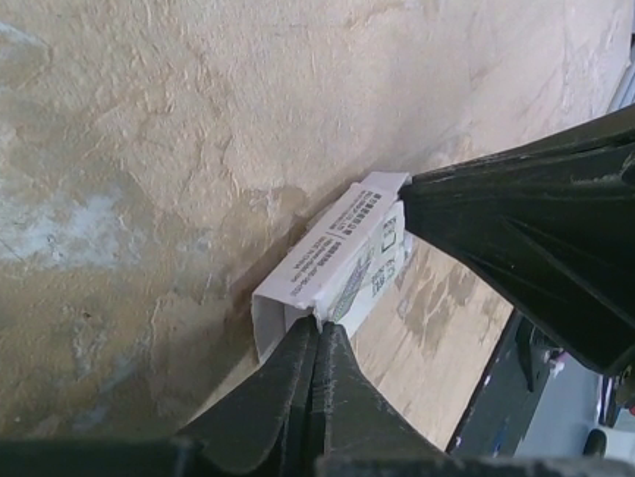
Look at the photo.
* **farther one between pixel column 393, row 325 and pixel column 54, row 3:** pixel column 393, row 325
* **depth of the tiny white printed box at pixel column 349, row 257 (mm):** 147
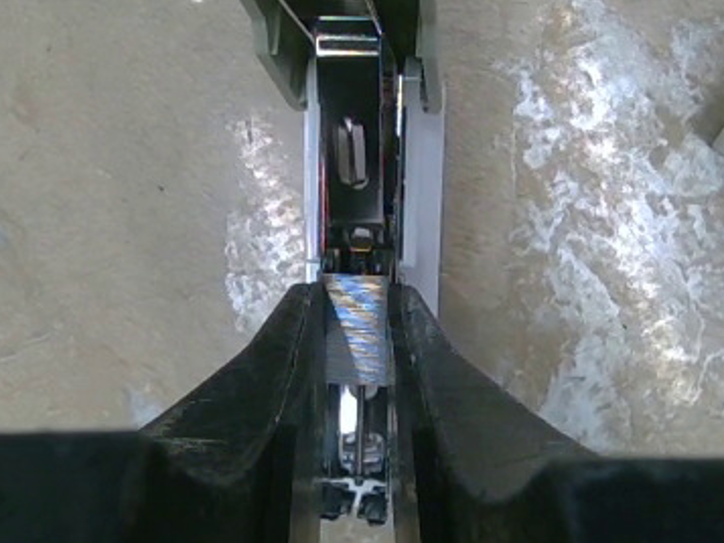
* **farther one between pixel column 17, row 51 and the staple strip at pixel column 353, row 337:** pixel column 17, row 51
* **depth of pixel column 479, row 444 (mm):** 77
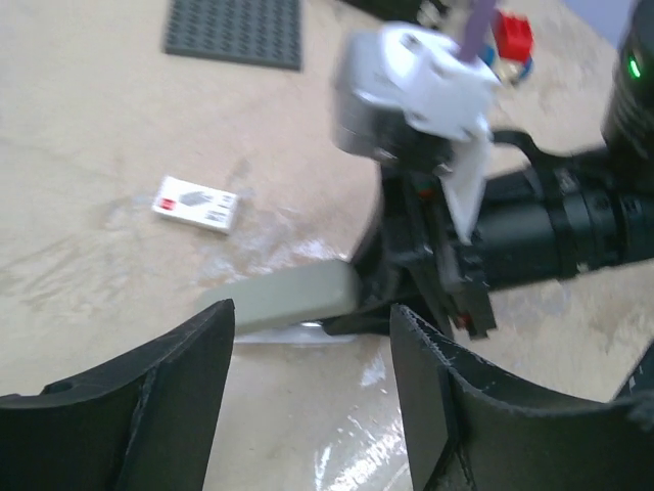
* **farther one between the stapler at pixel column 291, row 298 and pixel column 346, row 147:** stapler at pixel column 291, row 298
* **depth of pixel column 272, row 431 (mm):** 251
